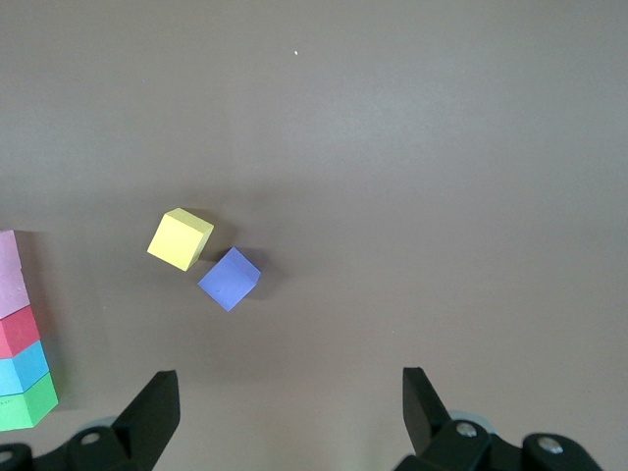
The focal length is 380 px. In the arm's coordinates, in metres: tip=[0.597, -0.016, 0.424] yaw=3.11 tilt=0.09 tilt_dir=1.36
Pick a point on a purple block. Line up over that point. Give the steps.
Purple block: pixel (234, 275)
Going straight down, the gripper lands at: (310, 220)
Offset right in the picture ~ -0.108 m
Offset up in the picture ~ -0.068 m
Picture right, in the arm's axes = (cos(yaw), sin(yaw)) = (cos(3.11), sin(3.11)) = (-1.000, 0.032)
Picture up, in the arm's axes = (-sin(yaw), cos(yaw)) = (-0.032, -1.000)
Move = offset right * picture right + offset up * picture up = -0.108 * (-1.000, 0.032) + (-0.068) * (-0.032, -1.000) = (0.110, 0.065) m
Goal = tip + move = (0.597, -0.016) + (0.110, 0.065) = (0.707, 0.049) m
Length of the move = sqrt(0.110**2 + 0.065**2) = 0.128 m
Lined up to begin with (within 0.02 m)? 0.128 >= 0.02, so no
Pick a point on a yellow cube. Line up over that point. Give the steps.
Yellow cube: pixel (182, 235)
Going straight down, the gripper lands at: (310, 220)
Offset right in the picture ~ -0.176 m
Offset up in the picture ~ -0.009 m
Picture right, in the arm's axes = (cos(yaw), sin(yaw)) = (cos(3.11), sin(3.11)) = (-1.000, 0.032)
Picture up, in the arm's axes = (-sin(yaw), cos(yaw)) = (-0.032, -1.000)
Move = offset right * picture right + offset up * picture up = -0.176 * (-1.000, 0.032) + (-0.009) * (-0.032, -1.000) = (0.176, 0.003) m
Goal = tip + move = (0.597, -0.016) + (0.176, 0.003) = (0.773, -0.013) m
Length of the move = sqrt(0.176**2 + 0.003**2) = 0.176 m
Lined up to begin with (within 0.02 m)? 0.176 >= 0.02, so no
